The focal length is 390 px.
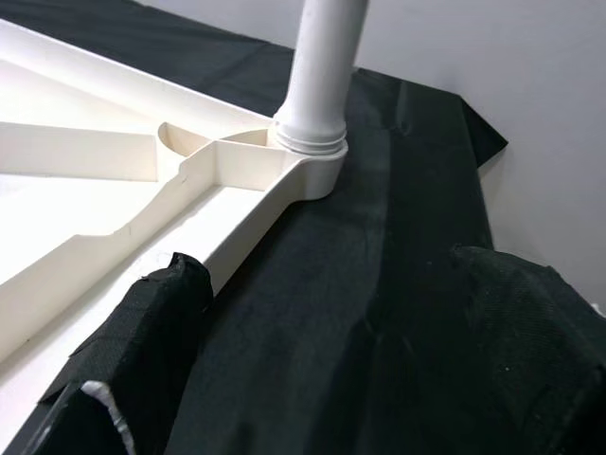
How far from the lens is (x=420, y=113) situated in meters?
0.45

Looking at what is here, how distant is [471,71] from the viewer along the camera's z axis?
0.56 metres

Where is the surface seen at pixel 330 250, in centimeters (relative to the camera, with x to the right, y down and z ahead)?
(1.4, 1.2, 23.1)

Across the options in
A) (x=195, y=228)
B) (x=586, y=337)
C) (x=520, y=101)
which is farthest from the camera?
(x=520, y=101)

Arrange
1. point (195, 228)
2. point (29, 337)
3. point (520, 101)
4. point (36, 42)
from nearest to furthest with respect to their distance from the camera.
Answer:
point (29, 337), point (195, 228), point (36, 42), point (520, 101)

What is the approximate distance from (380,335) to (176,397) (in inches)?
5.14

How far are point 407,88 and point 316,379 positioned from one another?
0.44 meters

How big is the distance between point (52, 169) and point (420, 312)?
24.5cm

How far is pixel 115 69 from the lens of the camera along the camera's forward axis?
296 millimetres

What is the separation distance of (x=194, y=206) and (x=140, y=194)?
3.9 cm

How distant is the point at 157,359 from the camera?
0.231 ft

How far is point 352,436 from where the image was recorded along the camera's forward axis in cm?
15.3

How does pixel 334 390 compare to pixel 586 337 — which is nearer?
pixel 586 337

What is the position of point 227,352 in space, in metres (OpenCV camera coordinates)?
(-0.035, 0.053, 0.170)

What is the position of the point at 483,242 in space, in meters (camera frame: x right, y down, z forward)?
(0.124, 0.008, 0.273)

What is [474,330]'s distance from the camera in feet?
0.30

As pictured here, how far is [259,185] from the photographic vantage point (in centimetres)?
26.6

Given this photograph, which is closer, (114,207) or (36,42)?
(114,207)

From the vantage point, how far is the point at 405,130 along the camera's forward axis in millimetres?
396

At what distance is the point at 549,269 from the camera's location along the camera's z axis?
81 mm

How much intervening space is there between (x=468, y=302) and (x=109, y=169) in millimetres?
243

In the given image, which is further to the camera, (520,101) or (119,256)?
(520,101)

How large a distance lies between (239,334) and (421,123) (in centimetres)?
33.0
